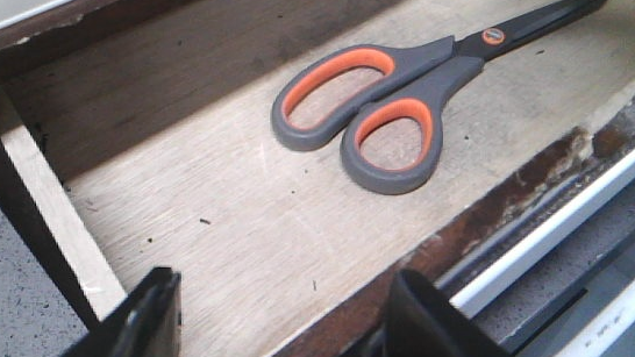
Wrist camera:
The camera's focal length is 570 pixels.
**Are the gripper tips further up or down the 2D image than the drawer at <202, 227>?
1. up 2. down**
2. down

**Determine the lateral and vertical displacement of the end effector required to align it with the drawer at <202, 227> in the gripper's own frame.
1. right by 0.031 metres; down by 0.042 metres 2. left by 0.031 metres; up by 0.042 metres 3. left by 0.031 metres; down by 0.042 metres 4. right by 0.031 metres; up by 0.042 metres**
3. left by 0.031 metres; down by 0.042 metres

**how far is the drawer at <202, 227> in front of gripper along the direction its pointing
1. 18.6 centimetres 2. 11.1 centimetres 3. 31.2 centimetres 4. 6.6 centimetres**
2. 11.1 centimetres

